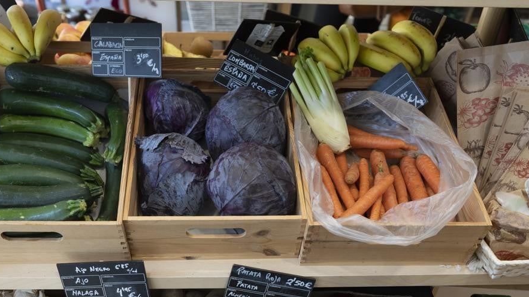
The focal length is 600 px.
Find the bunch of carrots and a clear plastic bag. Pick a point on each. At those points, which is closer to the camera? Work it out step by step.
Bunch of carrots: at (375, 176), depth: about 107.4 cm
Clear plastic bag: at (402, 214), depth: about 96.4 cm
Comparison: 96.4 < 107.4
Closer to the camera: clear plastic bag
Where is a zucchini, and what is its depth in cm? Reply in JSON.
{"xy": [27, 213], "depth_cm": 96.2}
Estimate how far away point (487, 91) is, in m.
1.090
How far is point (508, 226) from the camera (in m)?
0.948
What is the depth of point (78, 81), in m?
1.160
